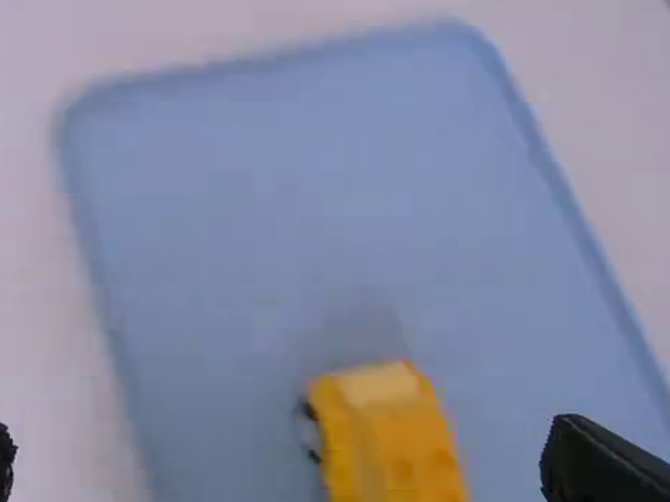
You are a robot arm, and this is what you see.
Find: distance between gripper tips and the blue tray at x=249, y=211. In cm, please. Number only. 20
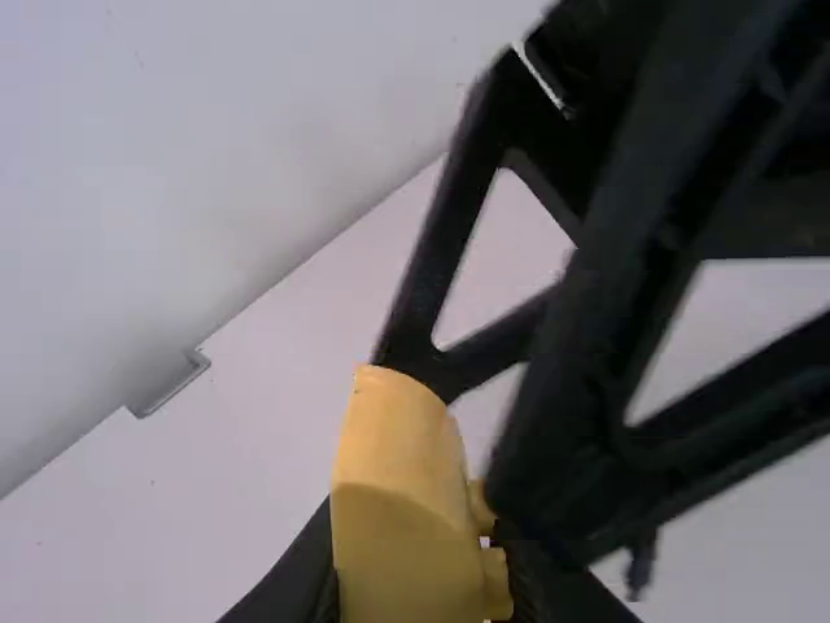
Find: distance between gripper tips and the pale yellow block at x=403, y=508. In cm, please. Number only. 3
